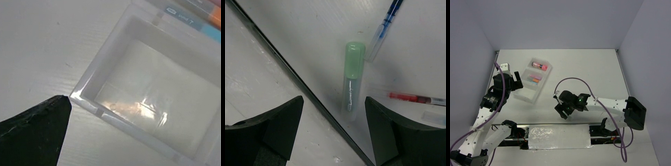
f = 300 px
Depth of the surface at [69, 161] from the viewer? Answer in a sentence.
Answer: The range from the camera to the surface at [69, 161] is 0.372 m.
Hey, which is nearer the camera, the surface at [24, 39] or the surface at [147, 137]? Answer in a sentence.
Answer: Out of the surface at [24, 39] and the surface at [147, 137], closest to the camera is the surface at [147, 137].
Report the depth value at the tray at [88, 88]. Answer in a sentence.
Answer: From the viewpoint of this photo, the tray at [88, 88] is 0.312 m away.
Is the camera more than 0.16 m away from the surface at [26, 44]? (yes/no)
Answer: yes
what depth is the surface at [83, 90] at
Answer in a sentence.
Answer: The surface at [83, 90] has a depth from the camera of 0.305 m.
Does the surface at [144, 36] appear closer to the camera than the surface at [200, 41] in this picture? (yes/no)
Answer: no
